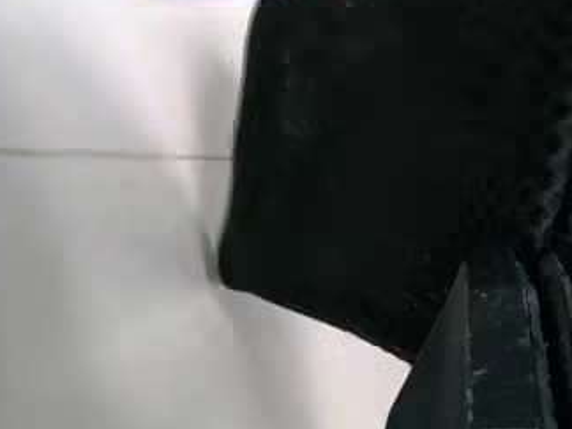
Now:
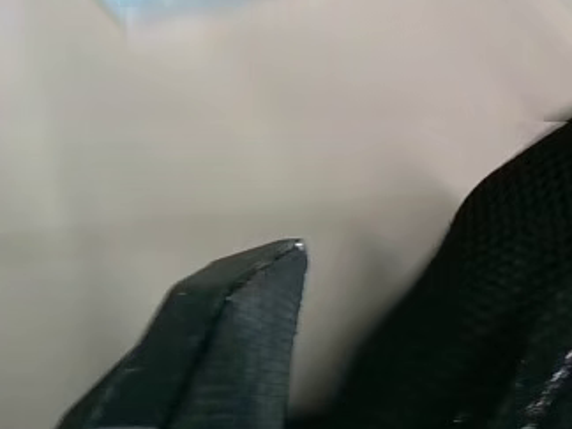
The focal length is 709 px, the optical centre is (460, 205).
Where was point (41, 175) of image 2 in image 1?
[74, 123]
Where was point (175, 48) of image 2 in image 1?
[198, 25]
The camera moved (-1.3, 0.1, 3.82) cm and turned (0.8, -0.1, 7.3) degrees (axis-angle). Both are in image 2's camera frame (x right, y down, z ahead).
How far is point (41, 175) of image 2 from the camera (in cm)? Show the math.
In image 1: (74, 123)
Lens distortion: small
Without the rotation = (74, 123) rotated by (-0.8, 0.1, -7.3) degrees = (69, 183)
Disparity in x = 69 − 41 = 28 px
Pixels from centre = 69 − 460 = -391 px
Depth = (focal length × move right − pixels from centre × move ahead) / disparity = (709 × (-1.3) − (-391) × 3.82) / 28 = (-921.7 − (-1493.62)) / 28 = 571.92 / 28 = 20.4 cm
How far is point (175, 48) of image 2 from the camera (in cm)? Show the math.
In image 1: (198, 25)
Lens distortion: small
Without the rotation = (198, 25) rotated by (-0.8, 0.1, -7.3) degrees = (180, 70)
Disparity in y = 70 − 48 = 22 px
Pixels from centre = 70 − 205 = -135 px
Depth = (focal length × move down − pixels from centre × move ahead) / disparity = (709 × 0.1 − (-135) × 3.82) / 22 = (70.9 − (-515.7)) / 22 = 586.6 / 22 = 26.7 cm
